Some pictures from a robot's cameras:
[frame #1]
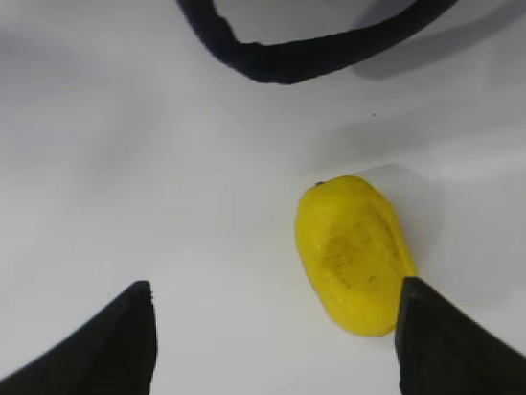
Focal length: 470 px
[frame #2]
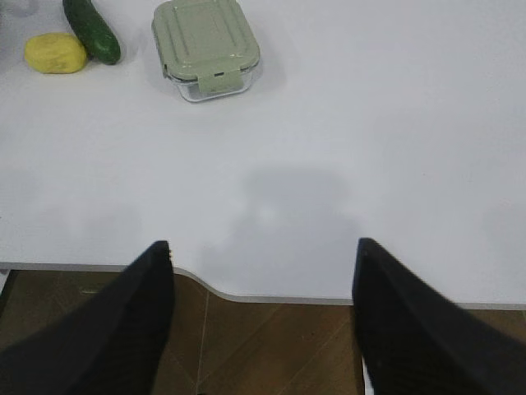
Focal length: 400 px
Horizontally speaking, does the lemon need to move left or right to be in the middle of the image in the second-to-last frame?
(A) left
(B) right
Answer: (A) left
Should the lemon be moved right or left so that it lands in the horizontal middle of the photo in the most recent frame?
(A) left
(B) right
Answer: (B) right
